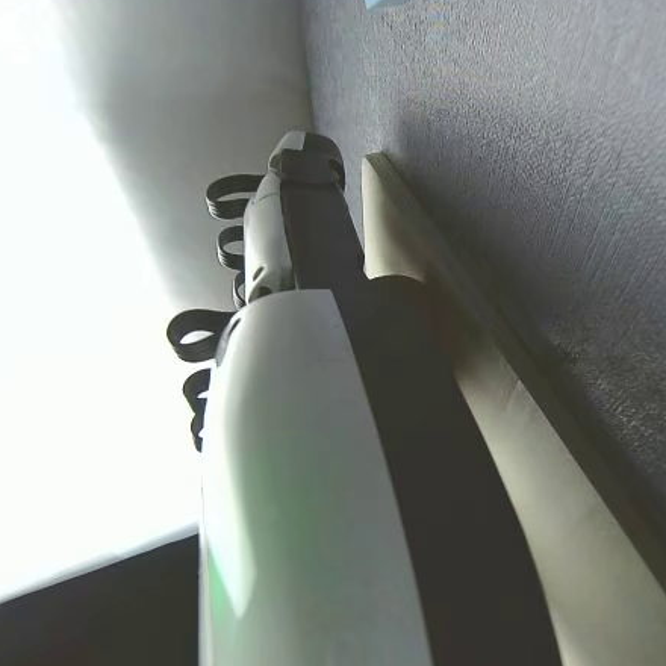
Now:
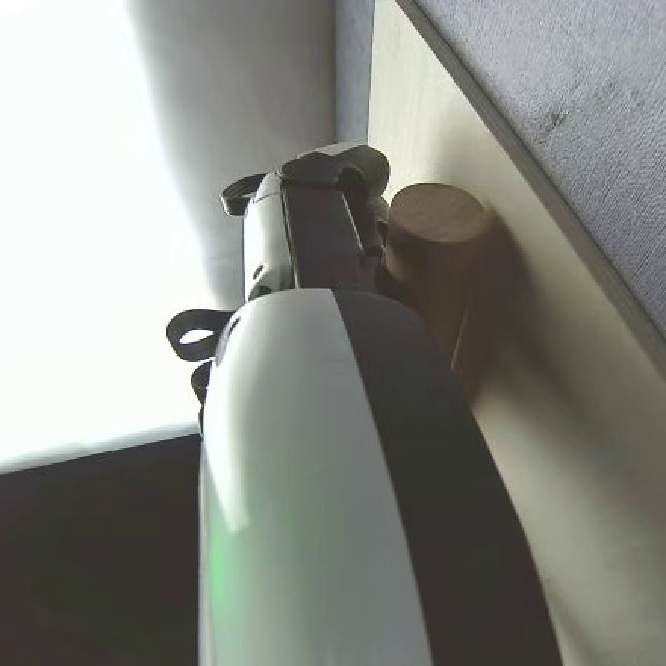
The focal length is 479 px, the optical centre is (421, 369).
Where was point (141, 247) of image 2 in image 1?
[151, 372]
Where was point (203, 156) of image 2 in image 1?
[202, 285]
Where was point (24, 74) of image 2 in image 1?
[20, 243]
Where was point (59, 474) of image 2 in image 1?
[93, 577]
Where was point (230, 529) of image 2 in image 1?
on the gripper
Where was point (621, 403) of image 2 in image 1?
[663, 647]
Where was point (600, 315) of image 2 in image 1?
[633, 563]
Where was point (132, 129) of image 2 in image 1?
[130, 273]
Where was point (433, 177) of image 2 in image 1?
hidden
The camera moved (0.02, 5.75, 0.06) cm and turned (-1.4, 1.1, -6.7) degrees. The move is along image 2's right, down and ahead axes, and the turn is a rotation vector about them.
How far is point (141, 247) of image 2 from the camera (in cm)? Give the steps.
In image 1: (151, 372)
Lens distortion: small
Corrected for the turn = (151, 372) rotated by (1.4, -1.1, 6.7) degrees = (141, 328)
Shift in y = 328 - 247 = 81 px
Pixels from centre = 328 - 369 = -41 px
Depth = (focal length · move down - pixels from centre · move ahead) / shift = (479 · 5.75 - (-41) · 0.06) / 81 = (2754.25 - (-2.46)) / 81 = 2756.71 / 81 = 34.0 cm
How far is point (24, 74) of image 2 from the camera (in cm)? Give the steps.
In image 1: (20, 243)
Lens distortion: too large to triangulate
Estimated depth ≈ 23.7 cm
